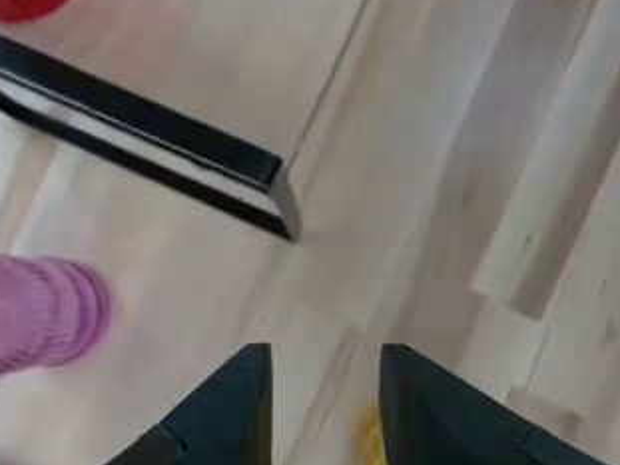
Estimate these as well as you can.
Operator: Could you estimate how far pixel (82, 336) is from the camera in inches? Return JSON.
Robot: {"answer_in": 14.4}
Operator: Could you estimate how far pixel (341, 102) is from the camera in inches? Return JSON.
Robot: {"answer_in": 15.7}
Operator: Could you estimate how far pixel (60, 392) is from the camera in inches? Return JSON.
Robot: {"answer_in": 15.2}
